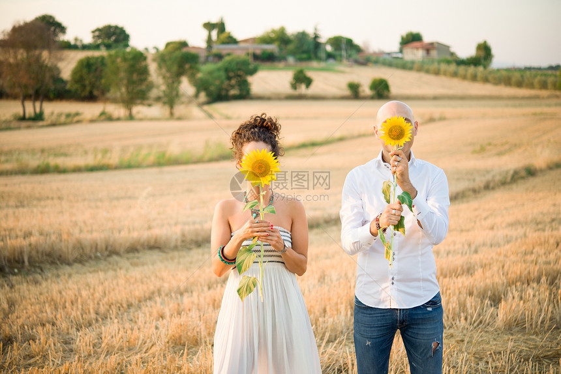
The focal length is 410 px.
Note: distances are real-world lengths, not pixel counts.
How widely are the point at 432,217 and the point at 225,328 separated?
1.52m

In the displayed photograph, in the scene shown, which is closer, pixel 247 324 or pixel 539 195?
pixel 247 324

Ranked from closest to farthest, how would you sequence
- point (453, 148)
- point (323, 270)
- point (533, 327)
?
point (533, 327) < point (323, 270) < point (453, 148)

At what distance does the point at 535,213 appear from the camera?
1005 cm

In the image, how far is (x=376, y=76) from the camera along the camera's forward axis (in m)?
36.8

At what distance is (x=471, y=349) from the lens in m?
4.11

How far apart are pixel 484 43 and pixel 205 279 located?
764 inches

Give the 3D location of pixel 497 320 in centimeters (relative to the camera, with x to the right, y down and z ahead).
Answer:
(245, 151, 463)

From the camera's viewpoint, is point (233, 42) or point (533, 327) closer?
point (533, 327)

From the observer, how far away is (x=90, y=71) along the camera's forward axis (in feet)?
82.6

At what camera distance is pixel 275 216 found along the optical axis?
280 centimetres

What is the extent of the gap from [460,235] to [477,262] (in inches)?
92.6

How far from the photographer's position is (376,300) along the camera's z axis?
269 centimetres

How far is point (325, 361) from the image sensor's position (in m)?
3.96

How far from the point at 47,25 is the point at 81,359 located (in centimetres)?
1809

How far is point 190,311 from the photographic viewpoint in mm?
5184

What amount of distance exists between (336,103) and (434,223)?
107ft

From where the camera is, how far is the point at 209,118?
30.5 meters

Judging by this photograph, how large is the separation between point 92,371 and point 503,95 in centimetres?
2512

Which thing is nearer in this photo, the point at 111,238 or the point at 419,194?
the point at 419,194

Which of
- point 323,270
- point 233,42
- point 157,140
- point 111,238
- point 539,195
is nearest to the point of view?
point 323,270

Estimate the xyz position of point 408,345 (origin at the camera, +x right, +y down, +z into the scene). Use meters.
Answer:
(0.86, 1.07, 2.76)

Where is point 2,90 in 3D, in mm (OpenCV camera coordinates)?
(-11375, -3943, 16812)
